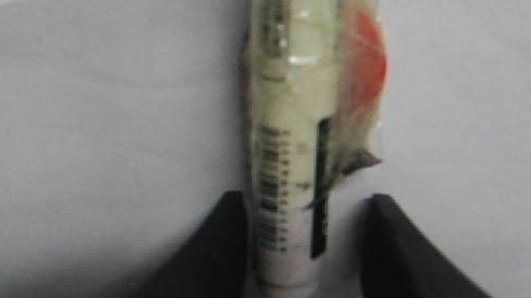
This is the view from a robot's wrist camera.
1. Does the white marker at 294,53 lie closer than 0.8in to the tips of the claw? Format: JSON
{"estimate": false}
